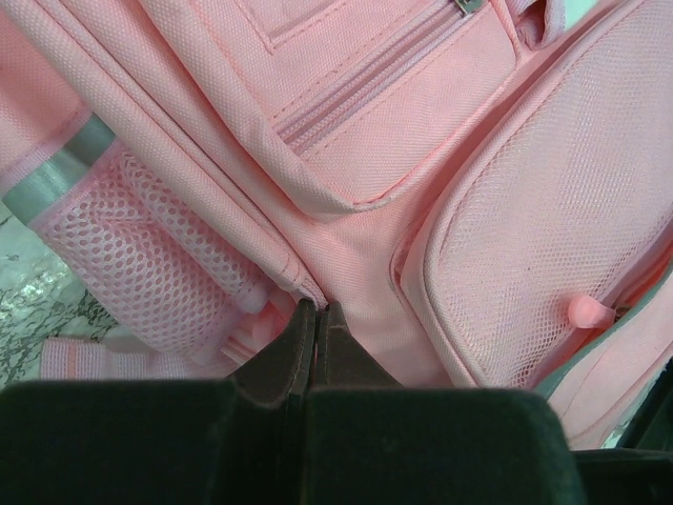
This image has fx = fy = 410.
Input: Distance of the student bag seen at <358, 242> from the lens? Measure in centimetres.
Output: 14.2
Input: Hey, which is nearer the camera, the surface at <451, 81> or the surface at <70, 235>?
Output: surface at <70, 235>
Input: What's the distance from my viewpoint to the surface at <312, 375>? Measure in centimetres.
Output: 8.3
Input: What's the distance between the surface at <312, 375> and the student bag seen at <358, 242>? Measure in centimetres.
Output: 6.6
